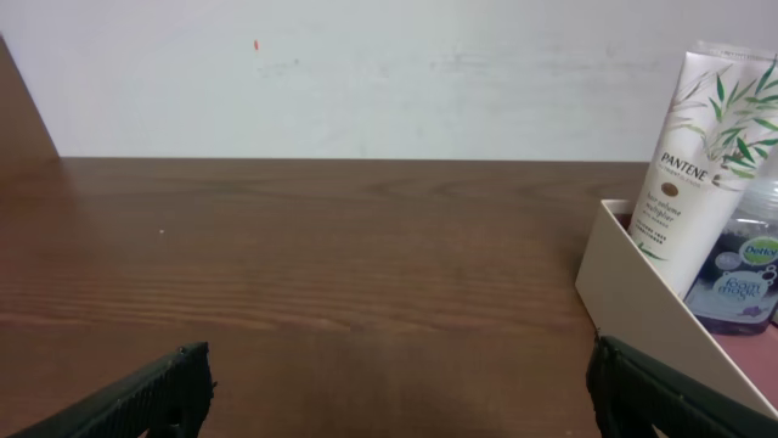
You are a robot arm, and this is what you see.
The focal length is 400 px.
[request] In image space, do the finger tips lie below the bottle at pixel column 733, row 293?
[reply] yes
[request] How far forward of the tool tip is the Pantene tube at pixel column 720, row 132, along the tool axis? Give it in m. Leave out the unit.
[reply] 0.155
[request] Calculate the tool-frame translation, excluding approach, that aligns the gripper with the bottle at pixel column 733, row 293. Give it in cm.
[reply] right 25.4 / down 10.5
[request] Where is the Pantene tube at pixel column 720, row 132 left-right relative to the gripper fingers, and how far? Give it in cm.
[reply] right 19.0
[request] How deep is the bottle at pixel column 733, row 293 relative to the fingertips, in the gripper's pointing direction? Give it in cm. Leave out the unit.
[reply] 16.7
